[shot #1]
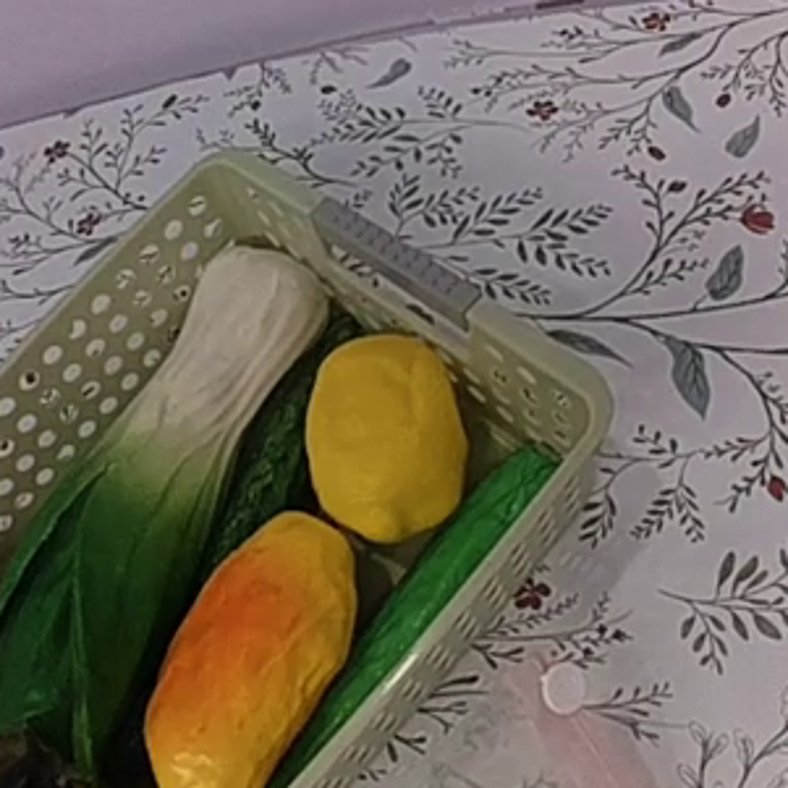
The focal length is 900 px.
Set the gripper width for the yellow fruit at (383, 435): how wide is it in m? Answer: Just about 0.06 m.
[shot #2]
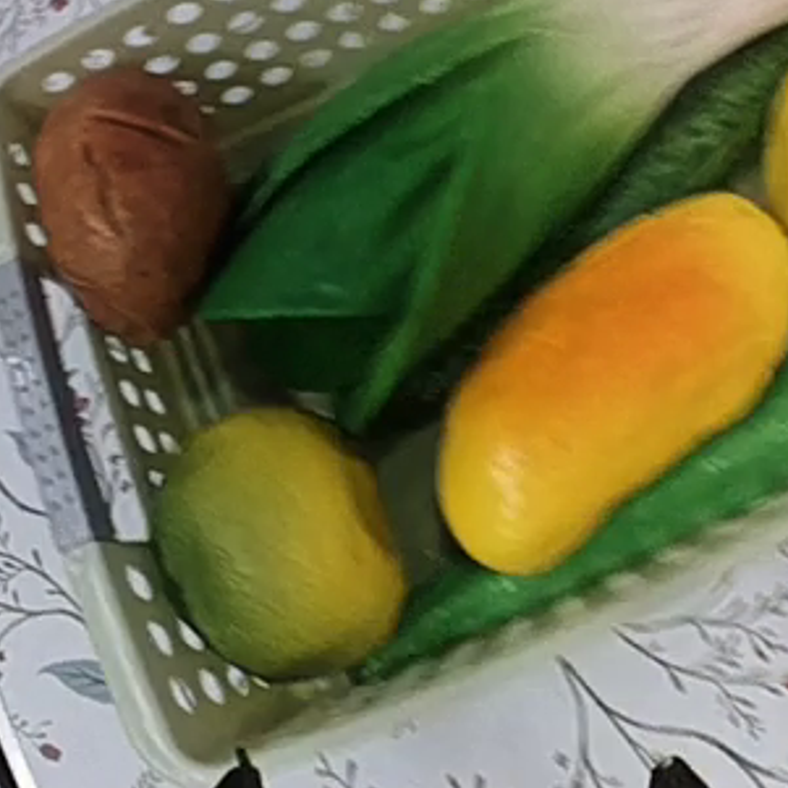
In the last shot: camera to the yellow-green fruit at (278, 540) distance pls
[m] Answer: About 0.20 m.
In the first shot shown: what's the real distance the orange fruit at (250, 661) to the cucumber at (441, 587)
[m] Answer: Around 0.07 m, point to point.
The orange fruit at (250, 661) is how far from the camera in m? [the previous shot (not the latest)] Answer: Around 0.28 m.
